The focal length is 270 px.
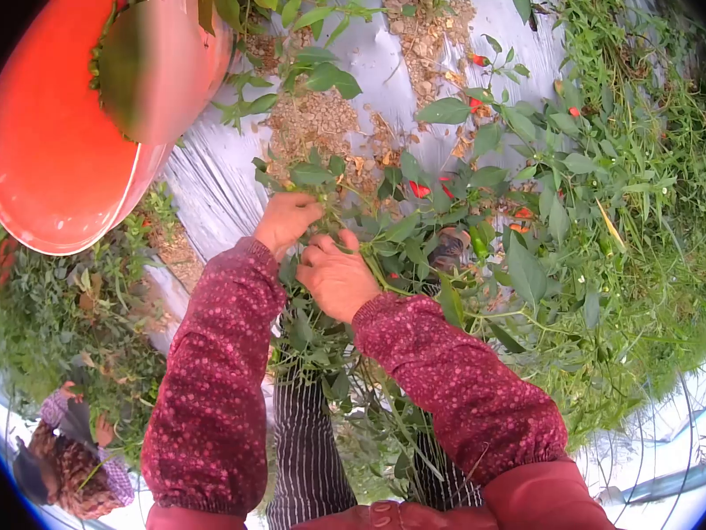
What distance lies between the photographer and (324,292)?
335mm

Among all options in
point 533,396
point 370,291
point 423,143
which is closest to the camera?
point 533,396

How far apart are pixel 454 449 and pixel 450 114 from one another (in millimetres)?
412

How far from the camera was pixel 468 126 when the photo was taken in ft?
1.356

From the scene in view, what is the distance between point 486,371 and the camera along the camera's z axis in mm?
211

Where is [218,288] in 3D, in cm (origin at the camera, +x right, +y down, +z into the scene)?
(-13.8, 2.4, 25.4)

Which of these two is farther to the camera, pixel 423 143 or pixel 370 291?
pixel 423 143

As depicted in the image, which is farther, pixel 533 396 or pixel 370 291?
pixel 370 291

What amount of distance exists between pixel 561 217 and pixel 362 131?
364 millimetres

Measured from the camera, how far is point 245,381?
0.212 m

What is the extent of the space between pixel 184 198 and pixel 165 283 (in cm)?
36.5

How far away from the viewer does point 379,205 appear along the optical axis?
0.548 meters

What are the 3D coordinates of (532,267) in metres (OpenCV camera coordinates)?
(0.184, 0.002, 0.236)

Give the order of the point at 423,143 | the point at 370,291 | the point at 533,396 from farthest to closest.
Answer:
the point at 423,143
the point at 370,291
the point at 533,396

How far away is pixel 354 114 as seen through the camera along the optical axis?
0.439m

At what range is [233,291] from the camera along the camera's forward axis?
0.246 meters

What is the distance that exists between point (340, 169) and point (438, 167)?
0.183 meters

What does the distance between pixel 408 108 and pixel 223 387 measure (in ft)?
1.583

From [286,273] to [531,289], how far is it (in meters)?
0.295

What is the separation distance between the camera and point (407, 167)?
0.382 meters

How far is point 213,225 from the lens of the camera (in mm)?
552

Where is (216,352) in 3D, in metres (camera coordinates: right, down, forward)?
(-0.124, 0.078, 0.215)
